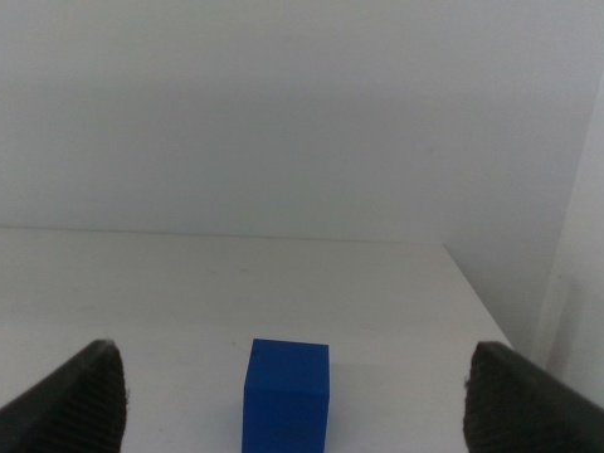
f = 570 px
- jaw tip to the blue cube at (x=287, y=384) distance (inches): 8.6
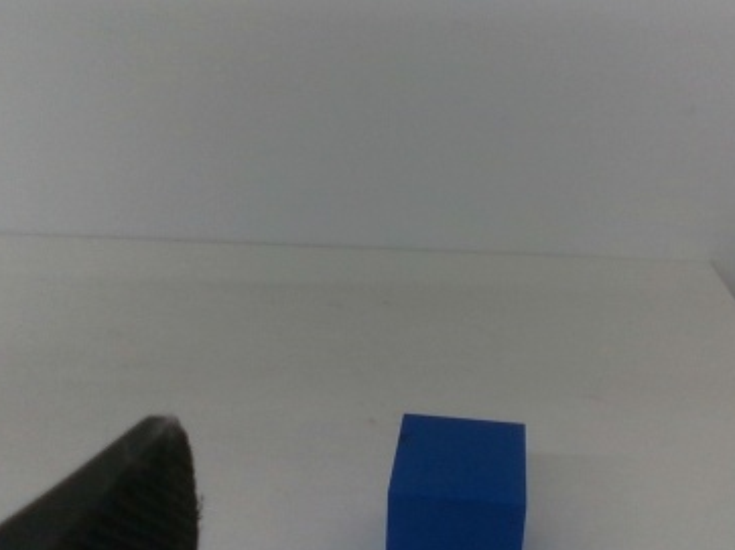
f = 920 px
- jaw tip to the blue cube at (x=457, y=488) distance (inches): 8.6
